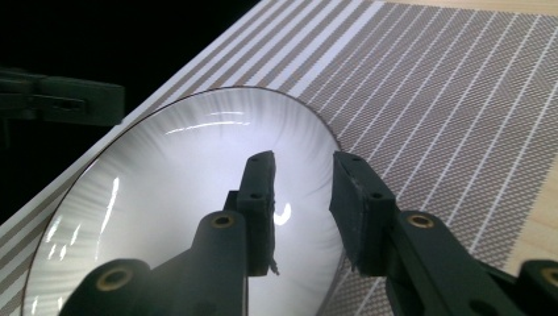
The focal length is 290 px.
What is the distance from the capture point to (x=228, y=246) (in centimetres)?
6.1

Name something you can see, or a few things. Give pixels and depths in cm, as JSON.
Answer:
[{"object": "small white plate", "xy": [183, 171], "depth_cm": 18.6}, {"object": "striped placemat", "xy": [428, 84], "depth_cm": 19.1}]

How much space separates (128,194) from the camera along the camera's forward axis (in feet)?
0.612

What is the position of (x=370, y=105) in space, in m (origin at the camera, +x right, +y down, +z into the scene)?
(0.064, -0.036, 0.196)

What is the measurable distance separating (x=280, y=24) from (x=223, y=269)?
0.950ft

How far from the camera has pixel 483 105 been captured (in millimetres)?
170

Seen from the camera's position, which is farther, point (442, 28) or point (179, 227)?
point (442, 28)

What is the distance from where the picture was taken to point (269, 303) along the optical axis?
0.122 metres

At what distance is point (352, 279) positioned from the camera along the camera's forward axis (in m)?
0.128

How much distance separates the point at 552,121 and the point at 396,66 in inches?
3.77

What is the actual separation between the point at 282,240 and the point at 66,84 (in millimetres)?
154

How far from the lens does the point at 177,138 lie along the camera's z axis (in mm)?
190

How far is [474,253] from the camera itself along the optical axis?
12.8 centimetres

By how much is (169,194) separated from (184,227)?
0.97 inches

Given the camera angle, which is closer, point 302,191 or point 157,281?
point 157,281

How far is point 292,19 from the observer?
29.4 centimetres

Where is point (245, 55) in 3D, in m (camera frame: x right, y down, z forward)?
(-0.032, -0.100, 0.281)
